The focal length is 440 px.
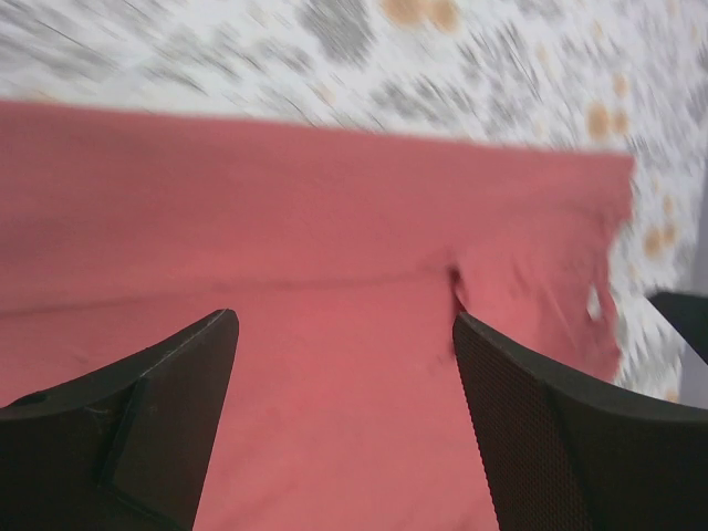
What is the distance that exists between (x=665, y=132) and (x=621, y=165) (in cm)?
10.1

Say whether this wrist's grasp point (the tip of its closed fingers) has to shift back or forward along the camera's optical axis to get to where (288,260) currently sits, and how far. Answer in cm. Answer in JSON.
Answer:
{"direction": "forward", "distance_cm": 15.3}

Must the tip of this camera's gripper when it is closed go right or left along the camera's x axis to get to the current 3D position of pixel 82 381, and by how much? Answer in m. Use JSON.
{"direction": "left", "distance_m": 0.052}

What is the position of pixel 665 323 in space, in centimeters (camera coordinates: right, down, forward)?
(40.9, 6.9, 54.8)

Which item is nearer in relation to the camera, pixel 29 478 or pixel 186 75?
pixel 29 478

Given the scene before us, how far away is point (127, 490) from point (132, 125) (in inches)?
8.95

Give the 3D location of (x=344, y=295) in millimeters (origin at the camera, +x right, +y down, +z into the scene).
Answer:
(-1, 20, 326)

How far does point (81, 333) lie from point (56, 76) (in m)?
0.14

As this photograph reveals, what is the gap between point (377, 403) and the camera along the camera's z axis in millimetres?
351

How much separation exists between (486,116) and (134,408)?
0.37 metres

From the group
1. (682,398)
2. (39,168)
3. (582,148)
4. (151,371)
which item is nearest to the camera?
(151,371)

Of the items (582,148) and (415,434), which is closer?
(415,434)

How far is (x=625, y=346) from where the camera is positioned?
1.679ft

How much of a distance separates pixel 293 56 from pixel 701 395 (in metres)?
0.69

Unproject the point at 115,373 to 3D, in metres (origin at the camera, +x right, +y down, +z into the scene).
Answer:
(-0.048, 0.022, 0.091)

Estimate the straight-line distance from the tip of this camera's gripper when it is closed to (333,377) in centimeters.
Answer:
19.2

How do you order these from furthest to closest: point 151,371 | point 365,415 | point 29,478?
point 365,415, point 151,371, point 29,478

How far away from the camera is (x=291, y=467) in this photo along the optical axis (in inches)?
12.63

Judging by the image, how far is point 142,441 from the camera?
8.4 centimetres

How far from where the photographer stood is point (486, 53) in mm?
368

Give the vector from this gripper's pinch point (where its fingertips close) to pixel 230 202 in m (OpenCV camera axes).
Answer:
(-0.073, -0.061, 0.131)

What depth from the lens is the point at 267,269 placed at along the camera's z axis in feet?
0.97

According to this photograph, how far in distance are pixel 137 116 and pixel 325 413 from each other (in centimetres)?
23.8

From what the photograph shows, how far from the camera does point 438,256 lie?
36.3cm

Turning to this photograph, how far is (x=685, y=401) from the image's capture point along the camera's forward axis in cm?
59.2

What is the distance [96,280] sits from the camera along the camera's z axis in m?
0.25

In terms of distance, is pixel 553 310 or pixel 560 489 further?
pixel 553 310
